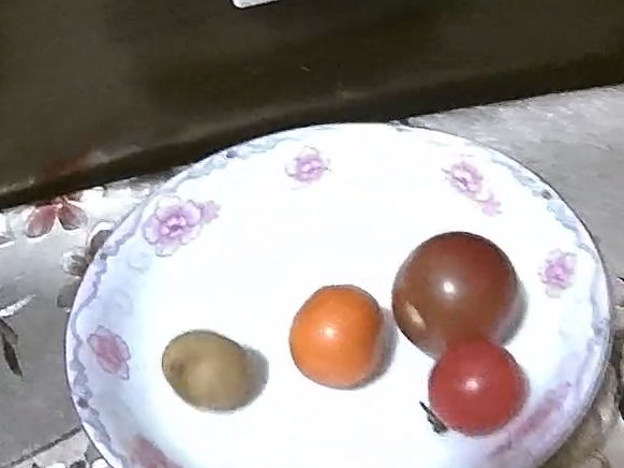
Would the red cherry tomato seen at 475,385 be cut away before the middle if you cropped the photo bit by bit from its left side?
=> no
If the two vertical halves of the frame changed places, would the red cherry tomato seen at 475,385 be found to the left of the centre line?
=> yes
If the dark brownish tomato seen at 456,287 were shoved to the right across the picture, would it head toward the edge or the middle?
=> the edge
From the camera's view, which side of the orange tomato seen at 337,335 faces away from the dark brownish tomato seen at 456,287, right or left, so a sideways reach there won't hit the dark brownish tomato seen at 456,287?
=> left
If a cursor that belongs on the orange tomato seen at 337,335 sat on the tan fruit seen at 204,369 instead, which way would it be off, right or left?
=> left
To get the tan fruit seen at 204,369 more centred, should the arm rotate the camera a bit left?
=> yes
